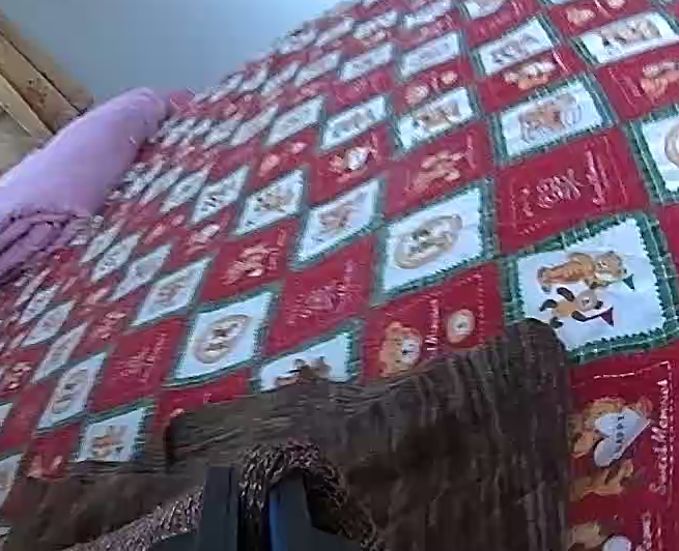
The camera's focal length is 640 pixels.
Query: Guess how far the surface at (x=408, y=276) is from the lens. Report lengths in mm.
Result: 411 mm.
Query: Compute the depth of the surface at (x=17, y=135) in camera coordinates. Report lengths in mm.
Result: 1655 mm.
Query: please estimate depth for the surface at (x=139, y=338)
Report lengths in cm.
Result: 58 cm.
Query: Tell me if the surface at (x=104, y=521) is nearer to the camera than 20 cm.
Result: No.
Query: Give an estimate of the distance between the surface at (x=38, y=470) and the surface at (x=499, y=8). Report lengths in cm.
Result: 70 cm.
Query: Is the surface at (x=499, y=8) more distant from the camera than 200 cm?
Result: No.
